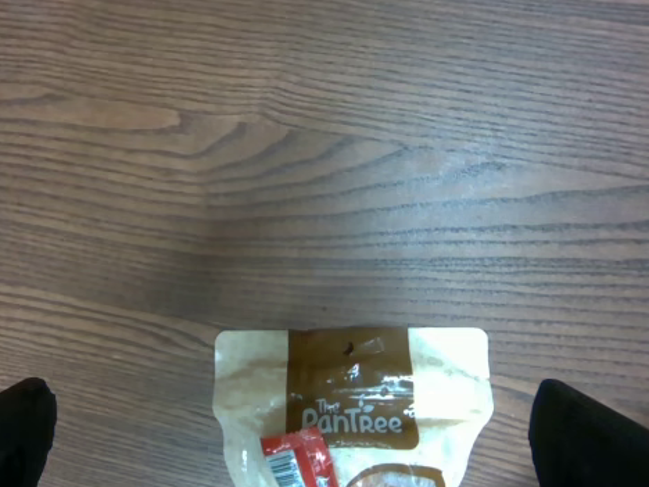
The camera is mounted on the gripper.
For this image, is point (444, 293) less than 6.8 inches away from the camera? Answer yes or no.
no

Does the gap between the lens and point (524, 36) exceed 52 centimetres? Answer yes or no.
no

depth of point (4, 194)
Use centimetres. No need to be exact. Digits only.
26

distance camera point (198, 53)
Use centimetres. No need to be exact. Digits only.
26

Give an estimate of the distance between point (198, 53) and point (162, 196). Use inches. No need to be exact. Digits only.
3

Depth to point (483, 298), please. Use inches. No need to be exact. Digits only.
10

